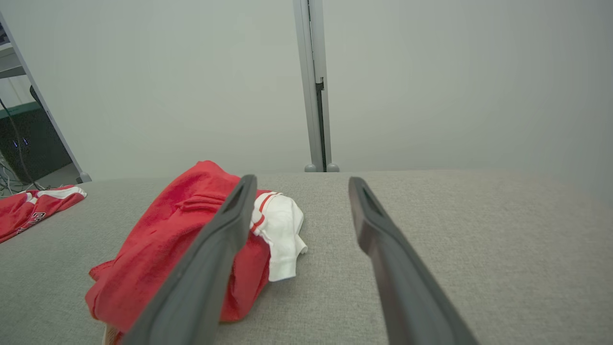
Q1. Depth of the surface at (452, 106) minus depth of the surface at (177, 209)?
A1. The surface at (452, 106) is 422mm farther back.

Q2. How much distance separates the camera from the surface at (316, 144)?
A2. Around 718mm.

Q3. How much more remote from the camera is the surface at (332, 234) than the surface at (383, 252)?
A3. Close to 209mm.

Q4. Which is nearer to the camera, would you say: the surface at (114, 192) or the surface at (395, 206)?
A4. The surface at (395, 206), I think.

